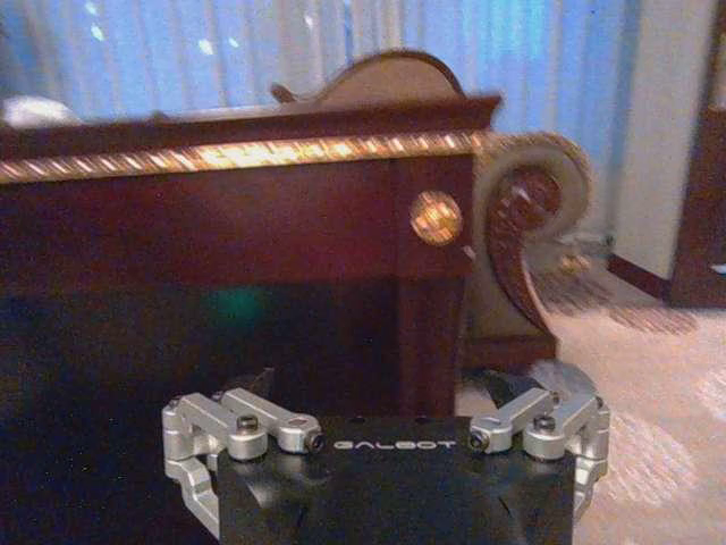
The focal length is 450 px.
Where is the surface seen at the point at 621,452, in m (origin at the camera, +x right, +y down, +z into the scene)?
(0.641, 0.432, 1.073)

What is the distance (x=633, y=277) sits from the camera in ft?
6.819

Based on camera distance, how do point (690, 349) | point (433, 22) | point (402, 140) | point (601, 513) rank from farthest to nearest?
point (433, 22) → point (690, 349) → point (601, 513) → point (402, 140)

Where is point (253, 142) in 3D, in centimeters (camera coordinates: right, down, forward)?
(-8.8, -11.2, 37.4)

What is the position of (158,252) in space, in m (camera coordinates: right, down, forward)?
(-0.188, -0.021, 0.416)

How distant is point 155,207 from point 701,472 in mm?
1236

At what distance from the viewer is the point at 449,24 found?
2439 millimetres

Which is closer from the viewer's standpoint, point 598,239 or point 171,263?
point 171,263

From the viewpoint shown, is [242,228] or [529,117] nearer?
[242,228]

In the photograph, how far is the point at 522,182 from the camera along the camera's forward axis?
115.6cm

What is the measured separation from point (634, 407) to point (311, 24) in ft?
7.777

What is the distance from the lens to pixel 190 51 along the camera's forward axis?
2.500 meters

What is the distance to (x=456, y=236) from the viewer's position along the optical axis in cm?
40.0

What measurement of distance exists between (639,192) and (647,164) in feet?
0.430

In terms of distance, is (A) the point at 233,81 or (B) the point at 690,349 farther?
(A) the point at 233,81

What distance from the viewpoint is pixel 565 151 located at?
1139 millimetres

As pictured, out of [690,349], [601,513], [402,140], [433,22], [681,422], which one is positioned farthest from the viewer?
[433,22]

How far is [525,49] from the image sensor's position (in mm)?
2457

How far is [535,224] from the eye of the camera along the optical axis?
1.176 m

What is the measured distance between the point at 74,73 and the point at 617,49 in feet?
10.018

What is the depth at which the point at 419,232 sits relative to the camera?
400mm

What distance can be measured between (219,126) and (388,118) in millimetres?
139

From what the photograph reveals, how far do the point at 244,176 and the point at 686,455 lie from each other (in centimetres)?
121.3
